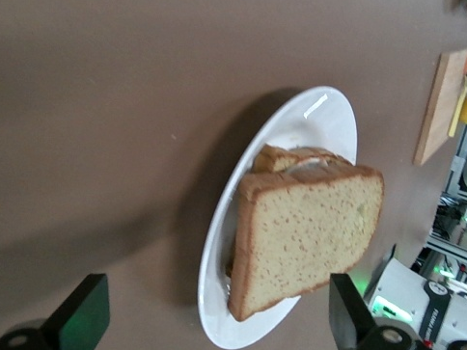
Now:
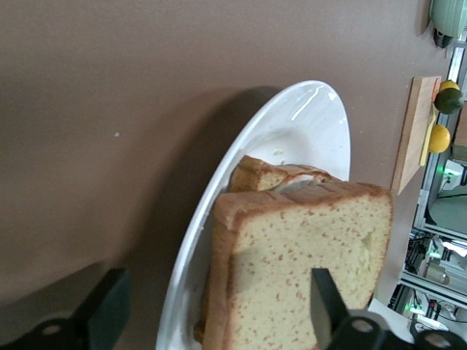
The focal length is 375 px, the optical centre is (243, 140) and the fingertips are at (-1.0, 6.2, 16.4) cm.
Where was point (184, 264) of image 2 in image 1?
[218, 222]
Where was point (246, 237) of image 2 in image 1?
[261, 206]
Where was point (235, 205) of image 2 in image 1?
[253, 184]
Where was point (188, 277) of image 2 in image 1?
[221, 231]
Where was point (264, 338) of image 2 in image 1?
[275, 276]
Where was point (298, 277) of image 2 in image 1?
[301, 235]
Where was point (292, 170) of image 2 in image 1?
[303, 153]
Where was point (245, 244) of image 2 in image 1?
[260, 210]
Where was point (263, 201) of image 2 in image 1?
[274, 181]
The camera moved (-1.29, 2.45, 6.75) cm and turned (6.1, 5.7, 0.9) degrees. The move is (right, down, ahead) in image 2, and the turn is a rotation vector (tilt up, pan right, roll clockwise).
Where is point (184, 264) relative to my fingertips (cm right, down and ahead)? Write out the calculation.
In image 1: (218, 222)
Lens distortion: small
Corrected for the turn = (218, 222) rotated by (-6.1, -5.7, -0.9) degrees = (180, 267)
Parallax in x = 180 - 184 = -4 px, too small to triangulate
Depth by eye ~ 14.4 cm
Right of the camera = (x - centre x) * depth / focal length = (184 - 243) * 14.4 / 375 = -2.3 cm
Down from the camera = (y - centre y) * depth / focal length = (264 - 140) * 14.4 / 375 = 4.8 cm
From the fingertips = (right, down, depth) - fingertips = (-2.3, 4.8, 14.4) - (-1.0, 6.2, 16.4) = (-1.3, -1.4, -2.0) cm
Between the fingers? maybe
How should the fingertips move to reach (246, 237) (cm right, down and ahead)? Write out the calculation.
In image 1: (261, 206)
Lens distortion: small
Corrected for the turn = (261, 206) rotated by (-6.1, -5.7, -0.9) degrees = (225, 248)
Parallax in x = 225 - 246 = -21 px
Pixels from centre = 225 - 243 = -18 px
Depth = (focal length * move right - pixels from centre * move ahead) / parallax = (375 * (-1.29) - (-18) * 6.75) / (-21) = (-483.75 - (-121.5)) / (-21) = -362.25 / (-21) = 17.2 cm
Right of the camera = (x - centre x) * depth / focal length = (246 - 243) * 17.2 / 375 = 0.1 cm
Down from the camera = (y - centre y) * depth / focal length = (237 - 140) * 17.2 / 375 = 4.4 cm
From the fingertips = (right, down, depth) - fingertips = (0.1, 4.4, 17.2) - (-1.0, 6.2, 16.4) = (1.1, -1.8, 0.8) cm
Between the fingers? maybe
